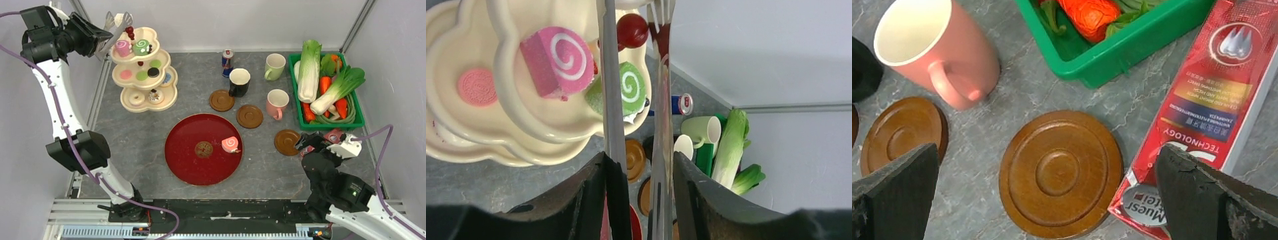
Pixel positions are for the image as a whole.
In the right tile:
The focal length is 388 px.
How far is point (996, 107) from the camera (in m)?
0.388
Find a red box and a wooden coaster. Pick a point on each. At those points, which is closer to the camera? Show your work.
Red box: at (1220, 98), depth ≈ 26.1 cm
Wooden coaster: at (1058, 172), depth ≈ 32.4 cm
Compare the depths: 26.1 < 32.4
Closer: red box
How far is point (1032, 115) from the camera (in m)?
0.367
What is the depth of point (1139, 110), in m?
0.324
